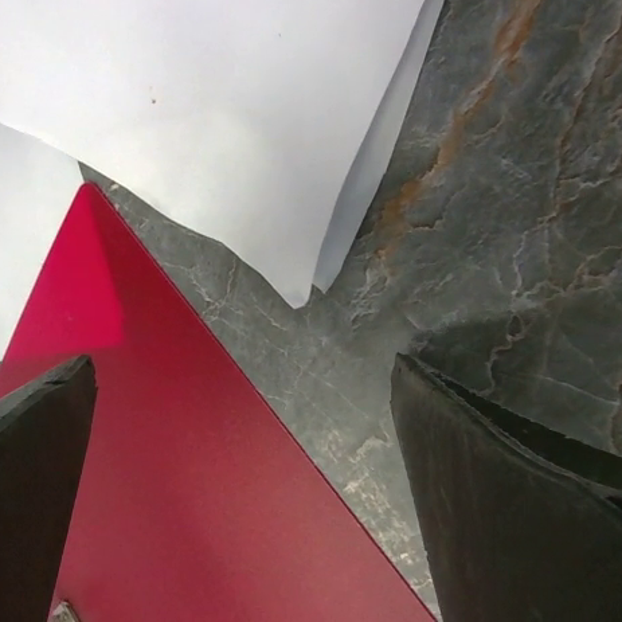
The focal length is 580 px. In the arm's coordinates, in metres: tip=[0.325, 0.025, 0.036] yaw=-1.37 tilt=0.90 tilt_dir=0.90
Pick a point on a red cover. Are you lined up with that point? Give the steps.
Red cover: pixel (215, 535)
Where the gripper would land if lowered straight down: (304, 341)
Offset right in the image ≈ -0.039 m
Offset up in the image ≈ -0.084 m
Image right, in the arm's axes = (cos(yaw), sin(yaw)) = (cos(-1.37), sin(-1.37)) = (0.199, -0.980)
Image up, in the arm's axes = (-sin(yaw), cos(yaw)) = (0.980, 0.199)
Move = offset right * image right + offset up * image up = -0.039 * (0.199, -0.980) + (-0.084) * (0.980, 0.199) = (-0.090, 0.022) m
Target = tip + move = (0.325, 0.025) + (-0.090, 0.022) = (0.235, 0.047) m
Distance to move = sqrt((-0.090)^2 + 0.022^2) = 0.093 m
Lined up (within 0.02 m)? 0.093 >= 0.02, so no
